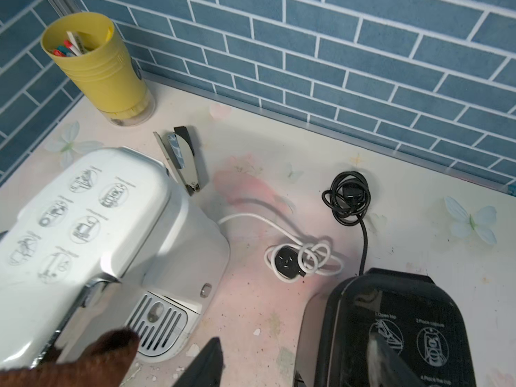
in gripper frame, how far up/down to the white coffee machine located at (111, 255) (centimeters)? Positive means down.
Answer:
2.6
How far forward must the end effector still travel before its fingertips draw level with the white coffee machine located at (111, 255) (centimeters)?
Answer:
9.2
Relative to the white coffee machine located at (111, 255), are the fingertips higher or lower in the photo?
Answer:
lower
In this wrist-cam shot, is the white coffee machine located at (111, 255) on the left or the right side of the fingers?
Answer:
left
